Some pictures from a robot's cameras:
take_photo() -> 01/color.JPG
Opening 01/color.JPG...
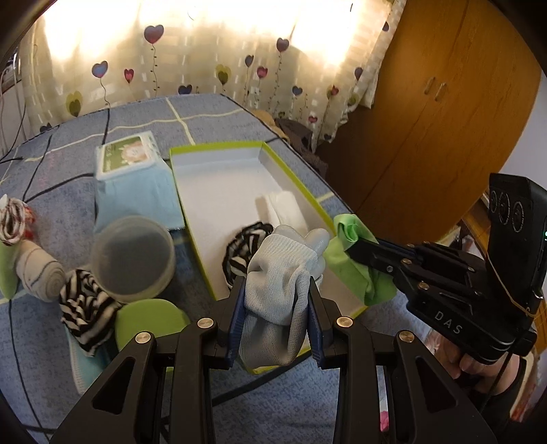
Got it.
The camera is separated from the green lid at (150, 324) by 102 millimeters.
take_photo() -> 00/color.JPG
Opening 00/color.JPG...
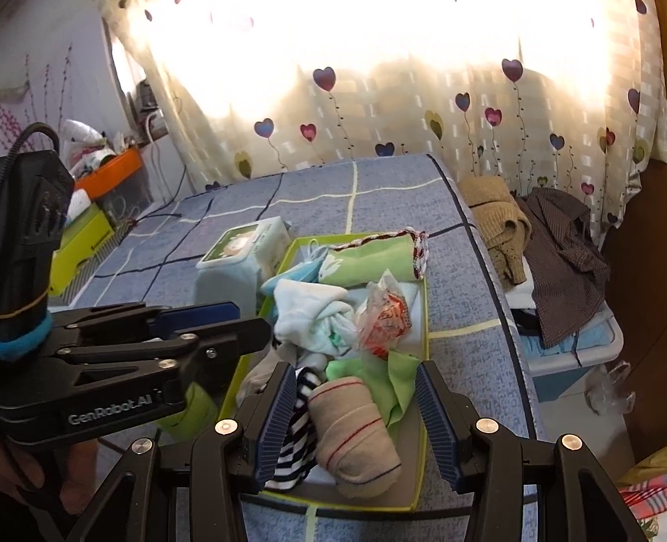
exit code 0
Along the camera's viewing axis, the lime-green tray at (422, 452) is 153 millimeters out.
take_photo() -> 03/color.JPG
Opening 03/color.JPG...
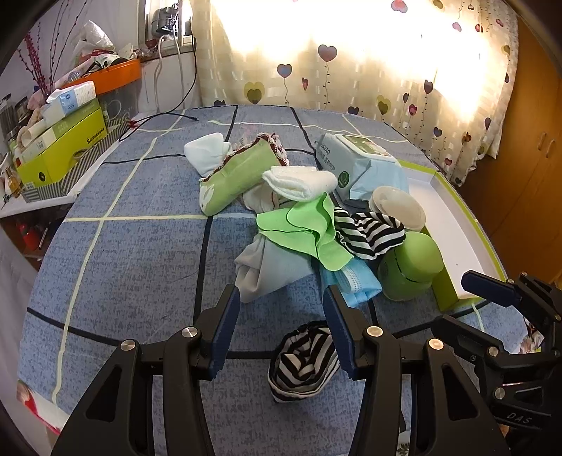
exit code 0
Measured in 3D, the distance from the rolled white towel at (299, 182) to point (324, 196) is 33 millimeters.
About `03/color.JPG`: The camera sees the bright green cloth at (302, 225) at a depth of 182 millimeters.
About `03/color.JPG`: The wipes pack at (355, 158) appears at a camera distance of 261 millimeters.
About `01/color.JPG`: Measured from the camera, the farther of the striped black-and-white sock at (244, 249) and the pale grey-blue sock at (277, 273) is the striped black-and-white sock.
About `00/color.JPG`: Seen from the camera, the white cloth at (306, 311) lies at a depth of 217 millimeters.
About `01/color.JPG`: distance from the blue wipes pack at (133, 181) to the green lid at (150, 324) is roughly 126 millimeters
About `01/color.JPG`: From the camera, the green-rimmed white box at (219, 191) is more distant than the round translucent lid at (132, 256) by 142 millimeters.
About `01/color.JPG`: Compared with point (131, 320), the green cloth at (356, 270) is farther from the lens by 59 millimeters.
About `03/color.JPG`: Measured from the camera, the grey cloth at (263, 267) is 165 millimeters away.
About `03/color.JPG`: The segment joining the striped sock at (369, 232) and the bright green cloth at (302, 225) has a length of 62 millimeters.
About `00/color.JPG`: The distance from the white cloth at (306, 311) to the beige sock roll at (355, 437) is 97 millimeters.
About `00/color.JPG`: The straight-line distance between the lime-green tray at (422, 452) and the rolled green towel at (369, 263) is 179 millimeters.
